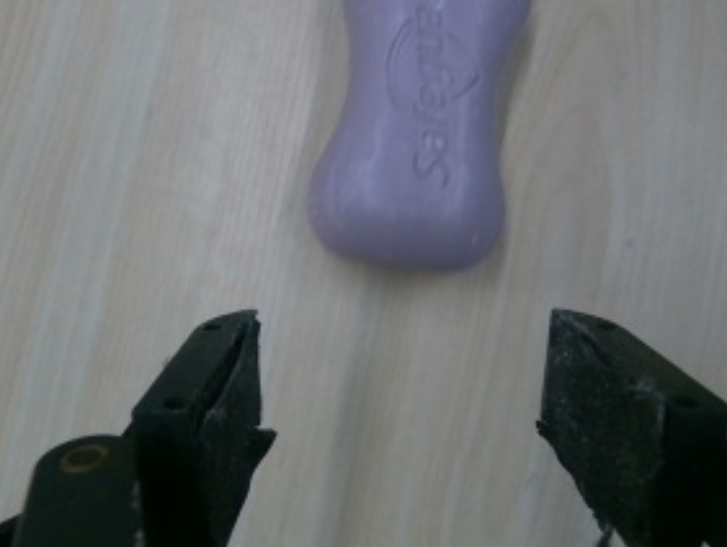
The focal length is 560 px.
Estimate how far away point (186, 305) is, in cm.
16.5
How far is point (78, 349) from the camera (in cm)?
16.5
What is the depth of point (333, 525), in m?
0.160
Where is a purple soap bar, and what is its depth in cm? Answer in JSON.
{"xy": [406, 192], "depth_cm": 13.5}
